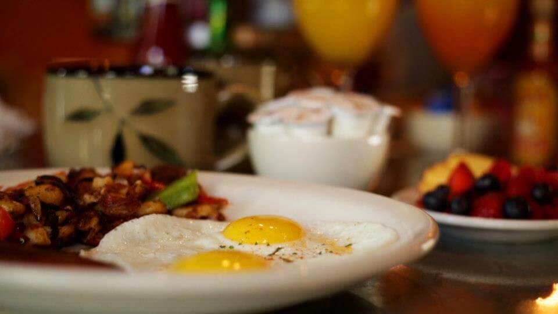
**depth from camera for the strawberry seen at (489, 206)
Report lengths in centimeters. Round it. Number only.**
55

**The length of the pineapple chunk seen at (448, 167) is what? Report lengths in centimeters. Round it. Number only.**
5

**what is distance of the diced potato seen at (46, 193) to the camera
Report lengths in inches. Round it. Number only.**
19

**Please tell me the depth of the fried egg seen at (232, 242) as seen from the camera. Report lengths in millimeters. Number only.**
479

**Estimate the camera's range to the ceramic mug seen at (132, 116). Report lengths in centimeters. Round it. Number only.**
63

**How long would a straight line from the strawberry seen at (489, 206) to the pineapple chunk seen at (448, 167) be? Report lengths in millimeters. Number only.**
80

